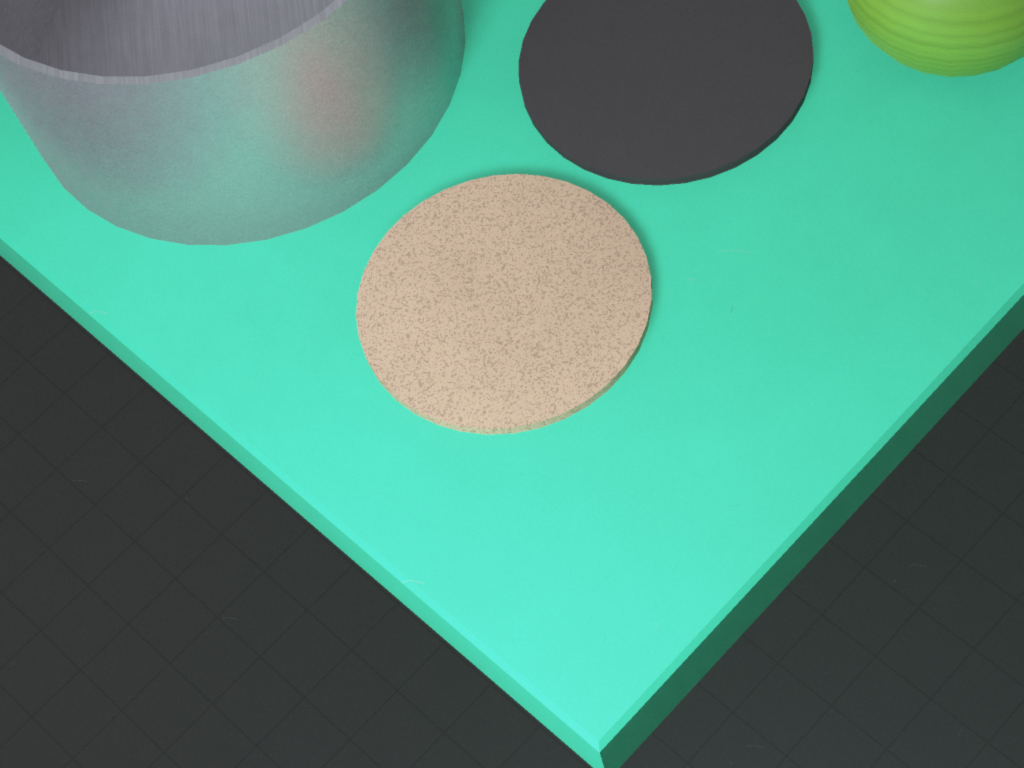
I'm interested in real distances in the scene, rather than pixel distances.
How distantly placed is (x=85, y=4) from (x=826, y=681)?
866 mm

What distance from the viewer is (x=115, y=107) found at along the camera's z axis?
635mm

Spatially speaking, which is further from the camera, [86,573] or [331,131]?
[86,573]

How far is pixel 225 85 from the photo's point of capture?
0.628 m

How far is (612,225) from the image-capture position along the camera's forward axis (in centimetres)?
68.2

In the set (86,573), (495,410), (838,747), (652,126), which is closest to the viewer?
(495,410)

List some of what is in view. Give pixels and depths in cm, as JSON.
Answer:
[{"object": "coaster", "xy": [504, 304], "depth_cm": 67.3}]

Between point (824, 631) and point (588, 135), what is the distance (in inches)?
32.94

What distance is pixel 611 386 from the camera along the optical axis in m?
0.656

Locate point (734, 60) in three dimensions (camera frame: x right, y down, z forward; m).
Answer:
(0.078, -0.114, 0.709)

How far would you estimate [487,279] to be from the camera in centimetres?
67.8

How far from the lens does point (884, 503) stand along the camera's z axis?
4.960 ft

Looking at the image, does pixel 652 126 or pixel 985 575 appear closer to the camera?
pixel 652 126

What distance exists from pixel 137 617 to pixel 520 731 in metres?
0.316

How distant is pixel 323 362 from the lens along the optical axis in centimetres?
67.6

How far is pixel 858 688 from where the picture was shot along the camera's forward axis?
4.738ft

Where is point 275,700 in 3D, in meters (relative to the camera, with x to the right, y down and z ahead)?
(-0.176, 0.236, 1.502)

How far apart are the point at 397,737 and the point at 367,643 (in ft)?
0.260
